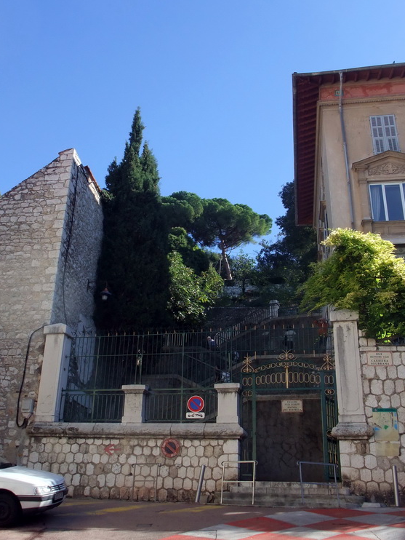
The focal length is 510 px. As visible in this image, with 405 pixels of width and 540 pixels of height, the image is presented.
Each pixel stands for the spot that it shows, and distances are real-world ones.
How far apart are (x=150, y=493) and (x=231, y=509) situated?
2.20m

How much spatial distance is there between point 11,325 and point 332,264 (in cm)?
852

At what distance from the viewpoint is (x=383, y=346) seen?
10741 millimetres

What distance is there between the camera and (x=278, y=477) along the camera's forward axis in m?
14.8

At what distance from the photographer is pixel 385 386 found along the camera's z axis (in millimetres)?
10461

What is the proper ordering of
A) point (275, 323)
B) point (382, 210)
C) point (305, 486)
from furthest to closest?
point (275, 323), point (382, 210), point (305, 486)

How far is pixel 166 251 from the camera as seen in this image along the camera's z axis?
19.4m

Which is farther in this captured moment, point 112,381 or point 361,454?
point 112,381

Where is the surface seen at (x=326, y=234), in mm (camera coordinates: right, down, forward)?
(4736, -1346, 19658)

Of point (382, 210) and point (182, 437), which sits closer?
point (182, 437)

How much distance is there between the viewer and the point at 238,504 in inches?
387

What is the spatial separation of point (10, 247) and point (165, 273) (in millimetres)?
5818

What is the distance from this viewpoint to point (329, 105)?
18605 mm

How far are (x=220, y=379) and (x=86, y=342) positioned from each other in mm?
3827

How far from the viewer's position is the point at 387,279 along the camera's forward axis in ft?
37.5

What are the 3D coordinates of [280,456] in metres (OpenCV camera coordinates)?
(2.30, 5.53, 15.15)

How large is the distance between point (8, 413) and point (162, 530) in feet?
22.3

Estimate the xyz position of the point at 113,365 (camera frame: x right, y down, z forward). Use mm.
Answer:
(-2312, 2488, 13085)

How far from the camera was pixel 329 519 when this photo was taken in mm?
7836

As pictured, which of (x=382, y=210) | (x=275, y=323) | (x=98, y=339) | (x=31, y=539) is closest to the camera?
(x=31, y=539)

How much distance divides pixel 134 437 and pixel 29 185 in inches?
338

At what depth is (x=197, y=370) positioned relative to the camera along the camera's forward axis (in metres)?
15.6

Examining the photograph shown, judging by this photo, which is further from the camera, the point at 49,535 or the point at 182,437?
the point at 182,437
